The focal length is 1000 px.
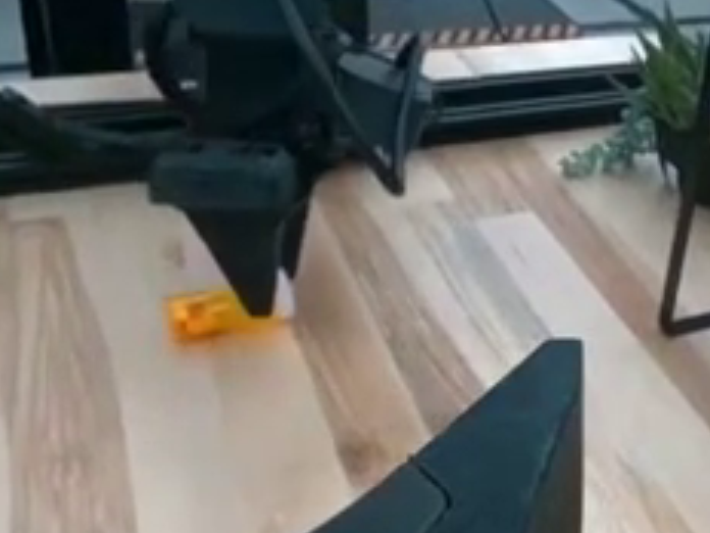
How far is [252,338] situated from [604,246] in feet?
0.743

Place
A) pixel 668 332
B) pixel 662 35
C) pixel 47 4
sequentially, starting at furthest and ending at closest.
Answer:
pixel 47 4
pixel 662 35
pixel 668 332

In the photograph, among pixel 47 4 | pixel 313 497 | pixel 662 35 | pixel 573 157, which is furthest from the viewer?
pixel 47 4

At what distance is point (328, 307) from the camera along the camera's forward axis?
1.891 ft

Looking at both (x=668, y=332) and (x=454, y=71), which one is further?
(x=454, y=71)

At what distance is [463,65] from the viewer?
0.846 meters

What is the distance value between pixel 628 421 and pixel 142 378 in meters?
0.244

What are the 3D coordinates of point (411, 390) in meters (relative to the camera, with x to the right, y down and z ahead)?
(0.030, 0.063, 0.513)

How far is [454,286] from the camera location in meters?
0.590

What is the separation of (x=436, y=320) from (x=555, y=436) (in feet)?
1.591

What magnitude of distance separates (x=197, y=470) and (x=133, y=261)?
7.17 inches

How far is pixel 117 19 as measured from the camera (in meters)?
1.057

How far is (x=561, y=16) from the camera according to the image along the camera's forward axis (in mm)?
3259

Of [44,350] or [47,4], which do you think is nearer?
[44,350]

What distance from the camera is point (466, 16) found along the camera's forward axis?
127.62 inches

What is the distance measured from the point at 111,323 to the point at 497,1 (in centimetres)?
303.5

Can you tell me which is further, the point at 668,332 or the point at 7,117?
the point at 7,117

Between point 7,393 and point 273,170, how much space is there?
0.603ft

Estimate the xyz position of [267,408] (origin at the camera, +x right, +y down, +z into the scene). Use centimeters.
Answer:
(-3.9, 6.9, 50.8)

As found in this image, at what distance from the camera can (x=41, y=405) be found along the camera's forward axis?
51.8cm

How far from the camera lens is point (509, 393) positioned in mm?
89

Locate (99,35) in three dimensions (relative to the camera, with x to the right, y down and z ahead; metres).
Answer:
(-0.247, -0.232, 1.058)

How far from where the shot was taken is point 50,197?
683 millimetres
